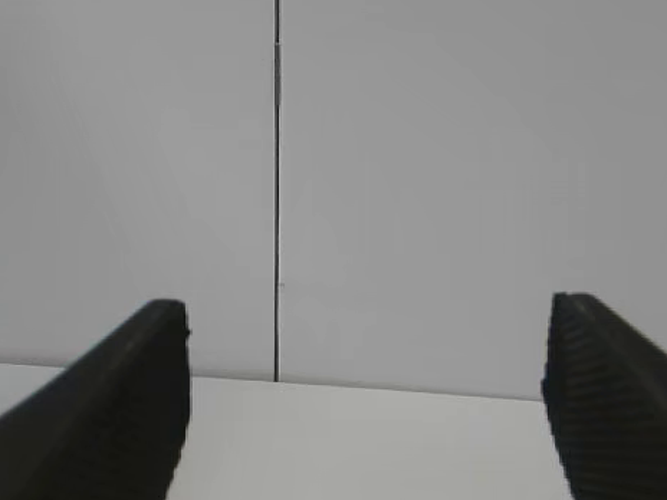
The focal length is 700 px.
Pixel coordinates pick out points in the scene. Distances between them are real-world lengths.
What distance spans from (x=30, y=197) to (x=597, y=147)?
40.7cm

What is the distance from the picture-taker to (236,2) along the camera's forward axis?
1.485 feet

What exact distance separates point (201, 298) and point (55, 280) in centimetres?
11.2

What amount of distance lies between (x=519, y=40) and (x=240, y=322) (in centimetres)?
29.8

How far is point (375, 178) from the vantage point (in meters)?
0.499

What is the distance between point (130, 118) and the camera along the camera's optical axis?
1.632 ft

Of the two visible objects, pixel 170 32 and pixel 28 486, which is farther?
pixel 170 32

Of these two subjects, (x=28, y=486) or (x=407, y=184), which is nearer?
(x=28, y=486)

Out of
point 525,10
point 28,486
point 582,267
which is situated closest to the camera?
point 28,486

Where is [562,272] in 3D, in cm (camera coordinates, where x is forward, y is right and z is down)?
(51.7, 17.0, 1.7)

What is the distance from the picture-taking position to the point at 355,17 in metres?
0.449

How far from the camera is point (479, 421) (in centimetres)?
54.0

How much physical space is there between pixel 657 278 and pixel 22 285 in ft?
1.581

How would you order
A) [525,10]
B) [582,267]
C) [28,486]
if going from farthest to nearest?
[582,267] → [525,10] → [28,486]

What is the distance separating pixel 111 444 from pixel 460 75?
16.12 inches

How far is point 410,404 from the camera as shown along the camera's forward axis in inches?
21.83

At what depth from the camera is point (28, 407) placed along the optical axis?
8.9 centimetres

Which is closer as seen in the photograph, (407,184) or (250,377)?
(407,184)

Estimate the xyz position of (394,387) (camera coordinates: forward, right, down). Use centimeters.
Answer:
(57.9, 5.0, 11.1)

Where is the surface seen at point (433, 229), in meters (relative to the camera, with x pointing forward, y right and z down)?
(0.512, 0.073, -0.015)

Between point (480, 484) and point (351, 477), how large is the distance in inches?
3.45

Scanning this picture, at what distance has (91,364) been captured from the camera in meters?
0.098

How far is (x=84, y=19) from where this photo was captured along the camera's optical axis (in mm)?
469
